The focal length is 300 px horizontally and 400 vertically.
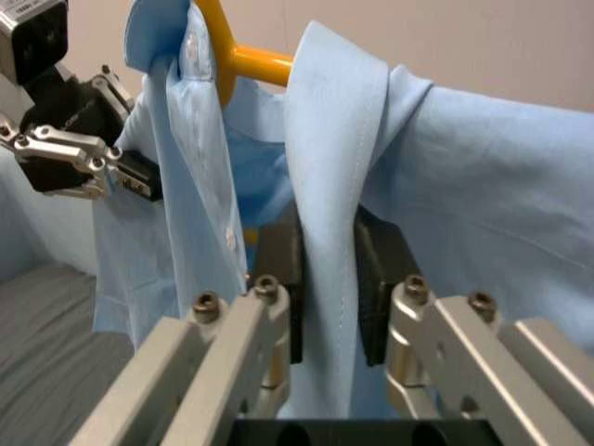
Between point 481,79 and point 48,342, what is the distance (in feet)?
3.927

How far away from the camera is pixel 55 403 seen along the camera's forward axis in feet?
2.282

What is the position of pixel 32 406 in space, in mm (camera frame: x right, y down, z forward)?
(-613, 320, 696)

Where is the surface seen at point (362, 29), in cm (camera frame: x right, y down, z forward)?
(14.6, -31.3, 64.4)

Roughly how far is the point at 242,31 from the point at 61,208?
0.826m

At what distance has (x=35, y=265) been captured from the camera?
1194mm

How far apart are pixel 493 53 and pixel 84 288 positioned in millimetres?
1273

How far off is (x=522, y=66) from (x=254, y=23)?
56.9 cm

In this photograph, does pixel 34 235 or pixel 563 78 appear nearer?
pixel 563 78

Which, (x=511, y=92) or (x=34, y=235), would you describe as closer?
(x=511, y=92)

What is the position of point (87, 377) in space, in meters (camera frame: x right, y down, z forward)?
(-0.516, 0.287, 0.741)

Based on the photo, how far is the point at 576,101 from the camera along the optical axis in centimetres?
54.7

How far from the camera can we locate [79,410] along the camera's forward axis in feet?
2.213

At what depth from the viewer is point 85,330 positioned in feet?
2.868

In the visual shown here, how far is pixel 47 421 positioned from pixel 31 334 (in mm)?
320

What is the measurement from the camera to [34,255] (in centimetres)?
121.6

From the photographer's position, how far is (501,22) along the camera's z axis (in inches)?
21.65

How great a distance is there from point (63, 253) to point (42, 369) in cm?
48.7

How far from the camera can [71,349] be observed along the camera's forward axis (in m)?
0.819

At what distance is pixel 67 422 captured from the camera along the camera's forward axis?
65.6cm
